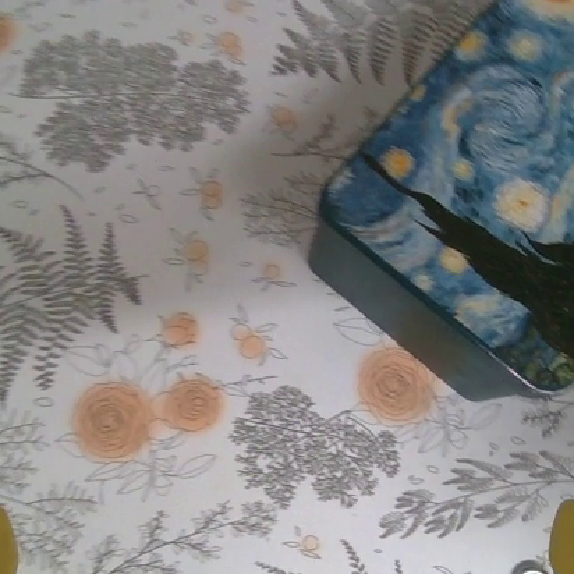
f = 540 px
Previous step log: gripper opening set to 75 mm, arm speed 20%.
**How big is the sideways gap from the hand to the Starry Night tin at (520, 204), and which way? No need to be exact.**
Right: 10 centimeters.

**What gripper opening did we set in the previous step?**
The gripper opening was set to 75 mm.

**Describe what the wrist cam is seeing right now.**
A box with a blue Starry Night style painting on its lid sits on a white surface printed with orange flowers and grey ferns, with bits of yellow at the lower corners of the view.

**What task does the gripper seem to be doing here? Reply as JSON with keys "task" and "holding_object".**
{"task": "possibly approaching a painted box on a floral surface", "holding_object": false}

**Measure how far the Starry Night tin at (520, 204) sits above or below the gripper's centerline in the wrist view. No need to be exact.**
Up: 2 centimeters.

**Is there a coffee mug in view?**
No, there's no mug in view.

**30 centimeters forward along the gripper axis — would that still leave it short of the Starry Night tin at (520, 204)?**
No.

